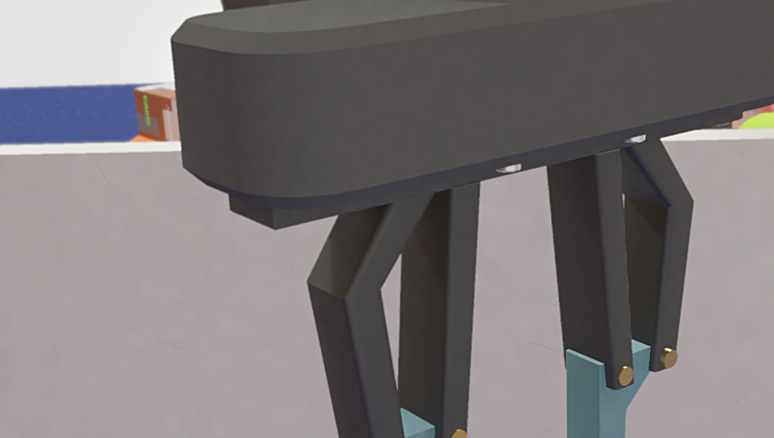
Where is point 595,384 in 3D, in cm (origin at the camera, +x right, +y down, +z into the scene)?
(4.8, 3.8, 27.6)

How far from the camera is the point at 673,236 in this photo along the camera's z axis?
0.276 meters

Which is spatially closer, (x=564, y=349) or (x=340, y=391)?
(x=340, y=391)

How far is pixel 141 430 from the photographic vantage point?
665 mm

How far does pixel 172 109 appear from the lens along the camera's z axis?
3.893ft

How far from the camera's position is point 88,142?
4796 millimetres

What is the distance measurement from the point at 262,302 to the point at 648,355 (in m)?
0.371

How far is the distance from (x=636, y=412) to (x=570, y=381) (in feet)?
1.143

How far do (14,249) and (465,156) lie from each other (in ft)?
1.582

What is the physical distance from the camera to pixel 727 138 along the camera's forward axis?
56.8cm

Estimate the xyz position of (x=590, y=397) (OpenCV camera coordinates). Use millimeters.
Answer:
(48, 42, 278)

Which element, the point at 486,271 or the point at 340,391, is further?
the point at 486,271

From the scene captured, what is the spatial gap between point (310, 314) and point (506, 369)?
0.349ft

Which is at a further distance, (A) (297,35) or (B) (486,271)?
(B) (486,271)

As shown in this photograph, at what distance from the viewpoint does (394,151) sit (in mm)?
204

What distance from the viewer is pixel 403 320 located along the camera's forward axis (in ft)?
0.829

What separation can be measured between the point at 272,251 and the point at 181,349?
8.0cm

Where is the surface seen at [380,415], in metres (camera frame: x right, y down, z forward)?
(-0.001, 0.039, 0.236)

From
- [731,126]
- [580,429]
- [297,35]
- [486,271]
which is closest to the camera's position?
[297,35]

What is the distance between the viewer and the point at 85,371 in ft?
2.163

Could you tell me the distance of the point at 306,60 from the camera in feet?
0.632

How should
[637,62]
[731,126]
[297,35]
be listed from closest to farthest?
[297,35] → [637,62] → [731,126]

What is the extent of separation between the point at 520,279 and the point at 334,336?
377 millimetres
